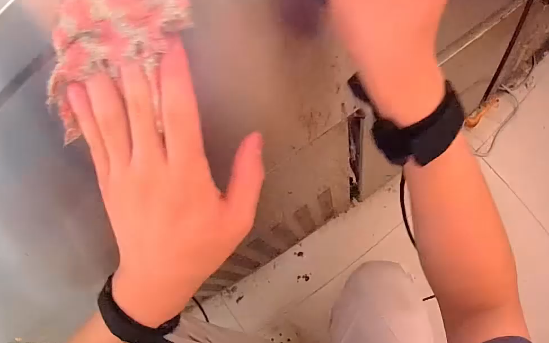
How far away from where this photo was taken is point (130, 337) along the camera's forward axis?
22.7cm

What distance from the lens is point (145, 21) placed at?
0.138 m

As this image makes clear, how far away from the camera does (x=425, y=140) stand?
0.197 meters

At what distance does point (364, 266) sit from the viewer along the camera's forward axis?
1.868 feet

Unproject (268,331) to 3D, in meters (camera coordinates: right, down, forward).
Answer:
(-0.014, 0.373, 0.746)

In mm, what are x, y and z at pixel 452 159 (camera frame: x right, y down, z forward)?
(132, -7, 233)

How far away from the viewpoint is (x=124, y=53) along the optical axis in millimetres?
149

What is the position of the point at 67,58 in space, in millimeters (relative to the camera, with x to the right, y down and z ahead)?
(-103, -54, 142)

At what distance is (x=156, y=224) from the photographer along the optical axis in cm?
18.9

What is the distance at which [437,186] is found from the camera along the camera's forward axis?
240 millimetres

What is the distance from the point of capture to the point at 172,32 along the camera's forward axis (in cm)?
15.6

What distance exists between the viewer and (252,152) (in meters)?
0.220
